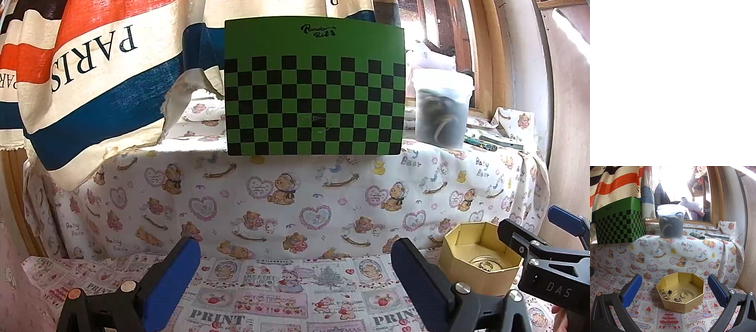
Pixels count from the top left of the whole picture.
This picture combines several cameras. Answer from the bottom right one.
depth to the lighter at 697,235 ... 9.9 in.
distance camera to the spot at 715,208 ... 13.2 in.
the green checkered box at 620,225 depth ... 7.1 in.
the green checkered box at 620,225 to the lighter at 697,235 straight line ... 9.6 in.
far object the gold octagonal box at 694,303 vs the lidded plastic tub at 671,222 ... The lidded plastic tub.
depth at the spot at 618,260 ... 9.3 in.
